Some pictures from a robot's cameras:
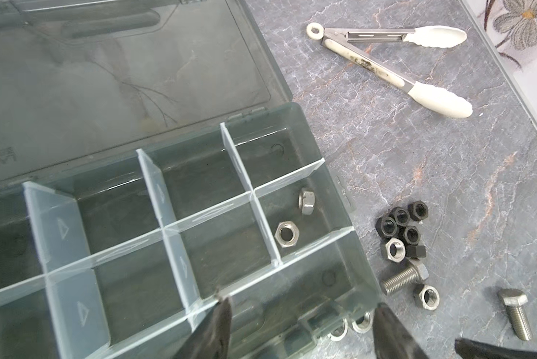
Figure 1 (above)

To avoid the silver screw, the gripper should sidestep left.
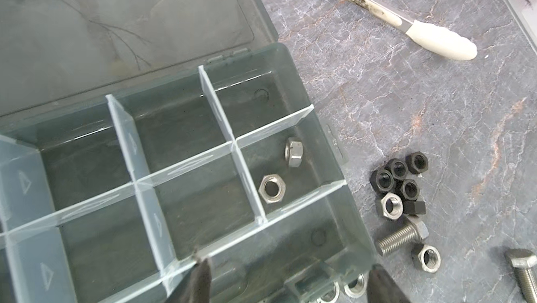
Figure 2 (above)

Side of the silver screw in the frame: right.
